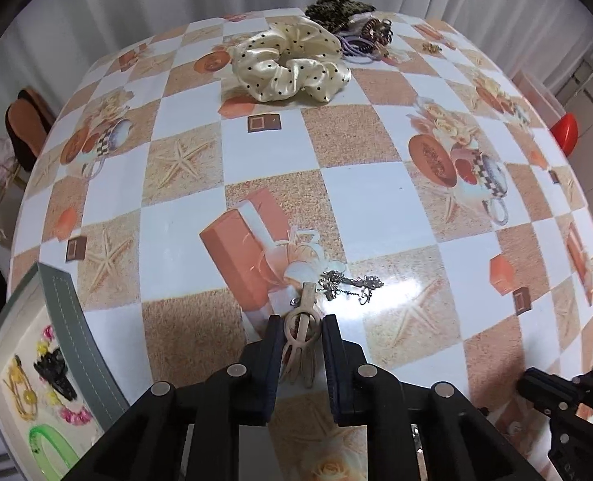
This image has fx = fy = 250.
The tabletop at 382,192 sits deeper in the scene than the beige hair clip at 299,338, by 3.7 centimeters.
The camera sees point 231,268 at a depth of 14.0 centimeters.
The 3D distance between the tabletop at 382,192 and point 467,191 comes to 7.9 centimeters.
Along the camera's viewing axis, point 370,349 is 12.6 centimeters out.
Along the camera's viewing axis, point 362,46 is 22.6 centimeters out.
